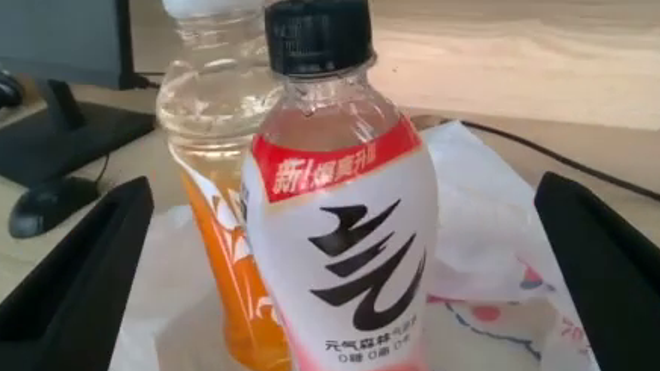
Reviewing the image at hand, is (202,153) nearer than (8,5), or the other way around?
(202,153)

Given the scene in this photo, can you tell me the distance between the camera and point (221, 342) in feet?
0.931

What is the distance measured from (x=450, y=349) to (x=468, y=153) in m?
0.126

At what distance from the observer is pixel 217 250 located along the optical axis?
0.231m

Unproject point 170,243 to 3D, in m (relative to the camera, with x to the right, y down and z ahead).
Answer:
(-0.089, 0.032, 0.272)

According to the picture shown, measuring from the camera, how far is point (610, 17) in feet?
1.484

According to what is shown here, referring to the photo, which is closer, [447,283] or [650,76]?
[447,283]

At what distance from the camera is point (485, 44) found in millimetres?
517

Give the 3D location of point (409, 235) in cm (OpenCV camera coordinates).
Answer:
(2.1, 1.4, 13.5)

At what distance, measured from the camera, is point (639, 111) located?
18.89 inches

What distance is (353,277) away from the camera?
0.445ft

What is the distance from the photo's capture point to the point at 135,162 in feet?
1.763

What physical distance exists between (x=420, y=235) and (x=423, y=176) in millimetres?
17

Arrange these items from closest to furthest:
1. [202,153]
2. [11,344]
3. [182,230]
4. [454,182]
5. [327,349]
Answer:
1. [11,344]
2. [327,349]
3. [202,153]
4. [182,230]
5. [454,182]

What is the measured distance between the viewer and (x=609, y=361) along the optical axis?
0.095m

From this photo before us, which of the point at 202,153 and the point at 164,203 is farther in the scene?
the point at 164,203

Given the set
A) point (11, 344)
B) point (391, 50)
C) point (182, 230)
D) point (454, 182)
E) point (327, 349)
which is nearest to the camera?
point (11, 344)

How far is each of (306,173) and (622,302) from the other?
73 millimetres

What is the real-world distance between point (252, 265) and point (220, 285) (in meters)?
0.029

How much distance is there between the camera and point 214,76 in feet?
0.615

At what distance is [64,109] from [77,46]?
18.0 cm

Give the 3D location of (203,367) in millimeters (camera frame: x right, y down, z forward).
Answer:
(-74, 106, 280)

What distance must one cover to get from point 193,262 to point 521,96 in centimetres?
39.3
